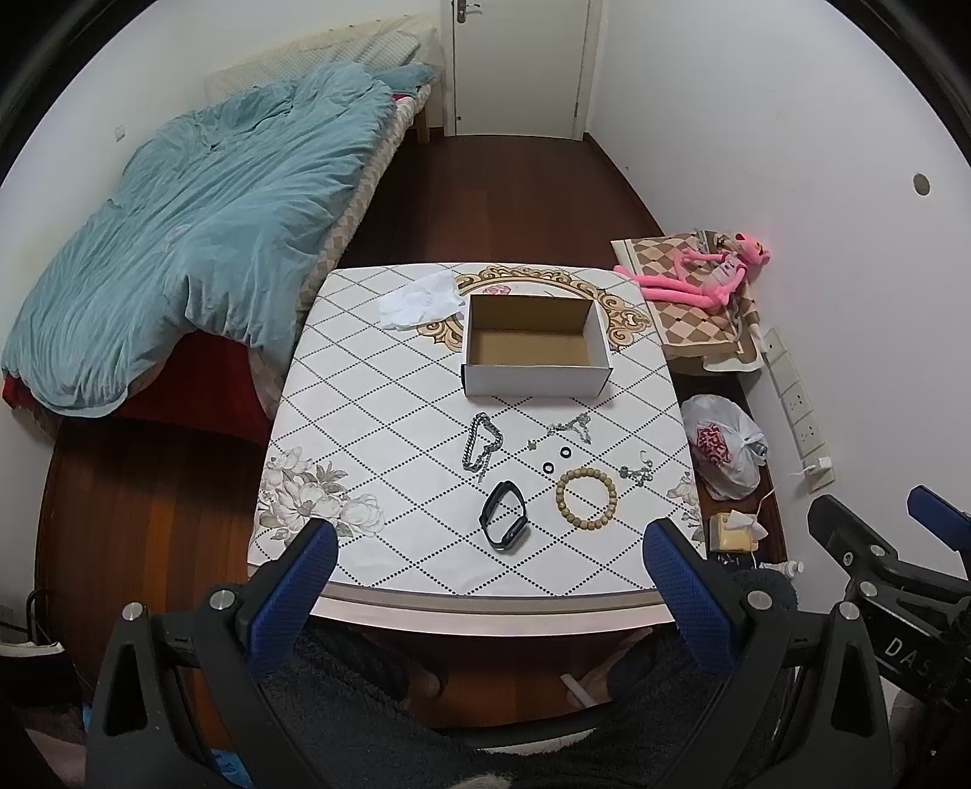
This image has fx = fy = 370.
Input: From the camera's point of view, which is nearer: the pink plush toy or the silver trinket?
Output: The silver trinket.
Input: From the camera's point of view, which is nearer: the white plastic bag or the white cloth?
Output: The white cloth.
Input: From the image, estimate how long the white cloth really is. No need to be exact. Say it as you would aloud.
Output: Thirteen centimetres.
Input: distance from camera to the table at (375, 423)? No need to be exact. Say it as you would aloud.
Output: Forty-seven centimetres.
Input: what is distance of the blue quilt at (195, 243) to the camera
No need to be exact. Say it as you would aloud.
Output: Forty-one centimetres.
